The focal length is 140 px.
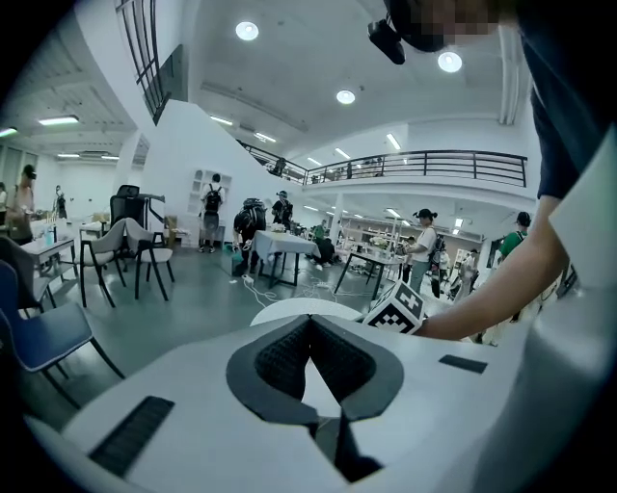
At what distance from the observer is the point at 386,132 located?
4.861 metres

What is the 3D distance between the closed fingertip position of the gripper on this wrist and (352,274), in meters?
3.833

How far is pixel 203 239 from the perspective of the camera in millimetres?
2933

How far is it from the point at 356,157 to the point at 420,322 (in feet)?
30.659

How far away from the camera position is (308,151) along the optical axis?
7436 mm

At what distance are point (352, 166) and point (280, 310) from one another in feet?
20.036

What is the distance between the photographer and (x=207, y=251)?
2991 mm

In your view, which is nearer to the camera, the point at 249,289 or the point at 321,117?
the point at 249,289

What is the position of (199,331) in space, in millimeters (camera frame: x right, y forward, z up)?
(-930, 958, -763)

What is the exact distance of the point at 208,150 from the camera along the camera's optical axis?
299.5cm

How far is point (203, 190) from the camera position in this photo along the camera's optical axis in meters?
2.680

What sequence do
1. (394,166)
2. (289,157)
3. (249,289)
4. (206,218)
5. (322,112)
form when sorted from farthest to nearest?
1. (289,157)
2. (322,112)
3. (394,166)
4. (206,218)
5. (249,289)

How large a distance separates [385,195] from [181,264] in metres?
5.456

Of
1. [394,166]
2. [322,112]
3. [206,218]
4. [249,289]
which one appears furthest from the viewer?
[322,112]

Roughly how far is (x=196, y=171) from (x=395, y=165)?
5772 mm

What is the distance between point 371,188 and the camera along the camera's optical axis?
14.131 ft

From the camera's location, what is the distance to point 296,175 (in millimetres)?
6799

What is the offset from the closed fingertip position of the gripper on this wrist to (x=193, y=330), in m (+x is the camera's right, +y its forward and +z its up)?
(-0.988, 0.832, -0.702)

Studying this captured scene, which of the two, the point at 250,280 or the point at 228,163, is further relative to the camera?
the point at 228,163

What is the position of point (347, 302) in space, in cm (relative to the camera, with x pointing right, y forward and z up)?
(61.3, 214.2, -94.4)

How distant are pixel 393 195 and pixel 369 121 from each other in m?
3.364

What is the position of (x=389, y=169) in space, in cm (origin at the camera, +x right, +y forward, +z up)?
(269.1, 415.8, 240.1)

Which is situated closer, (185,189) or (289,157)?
(185,189)

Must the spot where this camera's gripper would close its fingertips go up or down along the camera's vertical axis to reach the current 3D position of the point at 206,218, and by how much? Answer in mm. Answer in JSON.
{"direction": "up", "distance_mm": 564}

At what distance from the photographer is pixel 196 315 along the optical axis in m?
1.130

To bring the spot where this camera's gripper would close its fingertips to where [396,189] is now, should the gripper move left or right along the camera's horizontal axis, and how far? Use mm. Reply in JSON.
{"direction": "right", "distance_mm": 2559}

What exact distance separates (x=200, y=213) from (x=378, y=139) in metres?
7.431
